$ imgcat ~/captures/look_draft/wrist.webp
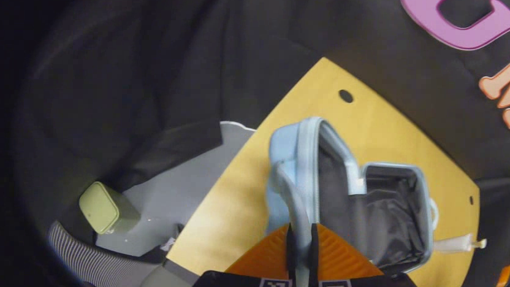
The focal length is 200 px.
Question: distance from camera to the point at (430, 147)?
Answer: 20.2 in

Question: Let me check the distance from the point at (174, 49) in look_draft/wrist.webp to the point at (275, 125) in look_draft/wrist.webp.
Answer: 16.6 in

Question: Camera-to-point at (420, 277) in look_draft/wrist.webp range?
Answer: 10.7 in

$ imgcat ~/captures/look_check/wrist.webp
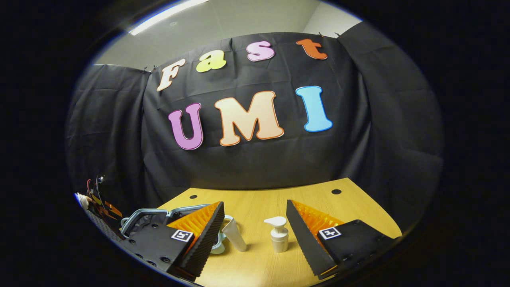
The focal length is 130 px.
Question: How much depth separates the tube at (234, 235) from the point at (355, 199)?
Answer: 6.3 in

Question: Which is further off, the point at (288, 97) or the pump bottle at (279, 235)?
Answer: the point at (288, 97)

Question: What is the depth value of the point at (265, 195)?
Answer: 26.8 in

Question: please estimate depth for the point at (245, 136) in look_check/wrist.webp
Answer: 28.2 in

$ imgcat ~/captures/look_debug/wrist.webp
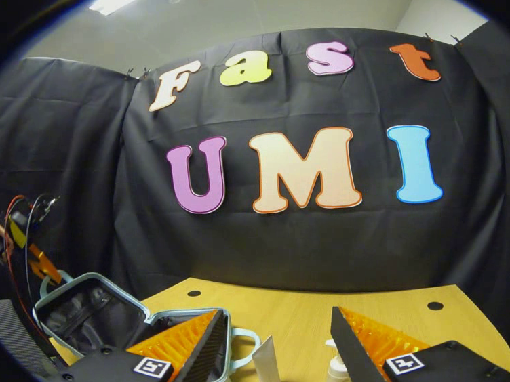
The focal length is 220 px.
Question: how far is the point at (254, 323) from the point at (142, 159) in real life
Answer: 37.1 in

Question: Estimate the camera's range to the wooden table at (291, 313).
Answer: 22.3 in

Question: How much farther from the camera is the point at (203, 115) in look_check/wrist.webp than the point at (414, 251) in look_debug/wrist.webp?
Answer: 7.7 in

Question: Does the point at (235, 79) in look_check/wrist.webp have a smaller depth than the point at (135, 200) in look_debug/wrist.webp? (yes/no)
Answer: yes

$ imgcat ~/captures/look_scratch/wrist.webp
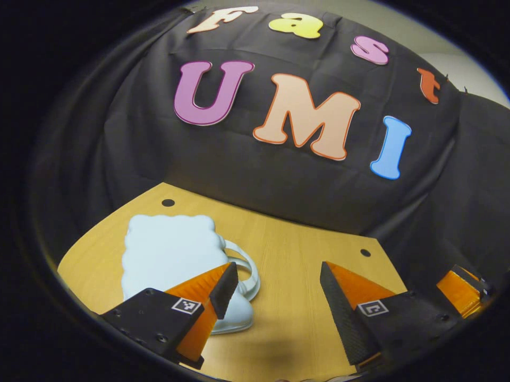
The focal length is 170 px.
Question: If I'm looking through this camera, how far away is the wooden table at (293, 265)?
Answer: 17.7 in

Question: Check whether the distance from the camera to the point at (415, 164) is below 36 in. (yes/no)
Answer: yes

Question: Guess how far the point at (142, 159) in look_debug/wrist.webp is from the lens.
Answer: 38.0 in

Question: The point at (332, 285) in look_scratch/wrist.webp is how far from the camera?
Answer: 3.8 in

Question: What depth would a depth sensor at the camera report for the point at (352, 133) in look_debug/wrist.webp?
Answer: 27.0 in

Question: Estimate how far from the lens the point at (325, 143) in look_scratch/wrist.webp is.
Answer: 20.4 in

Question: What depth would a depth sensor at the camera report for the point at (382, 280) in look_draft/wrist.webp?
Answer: 1.9 in

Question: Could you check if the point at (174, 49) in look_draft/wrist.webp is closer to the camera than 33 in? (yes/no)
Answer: yes

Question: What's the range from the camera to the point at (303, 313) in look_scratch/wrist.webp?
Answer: 11.2 in

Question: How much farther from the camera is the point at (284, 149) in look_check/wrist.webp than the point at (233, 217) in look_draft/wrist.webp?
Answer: 14.6 in

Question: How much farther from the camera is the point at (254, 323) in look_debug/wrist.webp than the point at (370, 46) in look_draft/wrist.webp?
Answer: 3.2 in

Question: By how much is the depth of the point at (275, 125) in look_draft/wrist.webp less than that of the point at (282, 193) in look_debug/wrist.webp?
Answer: 12.0 in

